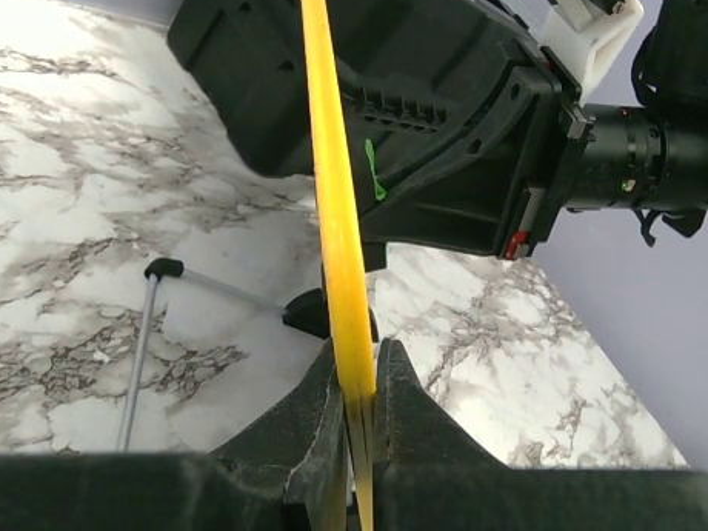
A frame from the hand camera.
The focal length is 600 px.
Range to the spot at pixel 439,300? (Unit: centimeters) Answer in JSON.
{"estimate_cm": 58.3}
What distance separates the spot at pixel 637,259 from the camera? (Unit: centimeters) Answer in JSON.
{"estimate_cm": 77.5}
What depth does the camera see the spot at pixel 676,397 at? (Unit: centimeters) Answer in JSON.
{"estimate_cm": 76.9}
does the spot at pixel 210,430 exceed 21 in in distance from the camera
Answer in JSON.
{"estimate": false}
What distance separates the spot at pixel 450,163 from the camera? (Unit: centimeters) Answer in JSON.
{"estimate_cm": 29.7}
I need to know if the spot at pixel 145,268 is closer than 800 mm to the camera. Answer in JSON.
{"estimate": true}
